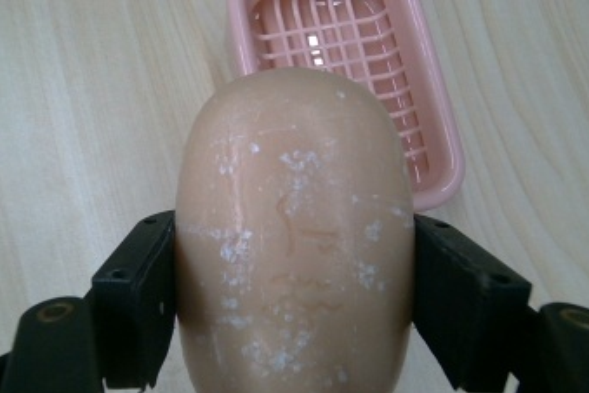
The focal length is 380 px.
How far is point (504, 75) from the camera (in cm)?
19.9
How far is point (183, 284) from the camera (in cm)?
7.8
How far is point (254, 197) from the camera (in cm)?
7.0
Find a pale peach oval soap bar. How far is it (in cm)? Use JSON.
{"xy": [292, 251], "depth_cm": 6.9}
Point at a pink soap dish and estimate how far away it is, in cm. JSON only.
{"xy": [362, 39], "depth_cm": 17.5}
